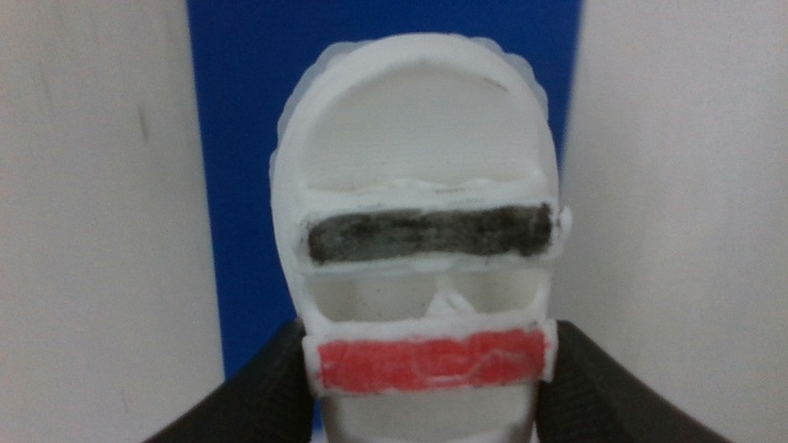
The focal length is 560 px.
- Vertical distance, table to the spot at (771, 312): 0 millimeters
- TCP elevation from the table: 54 millimeters
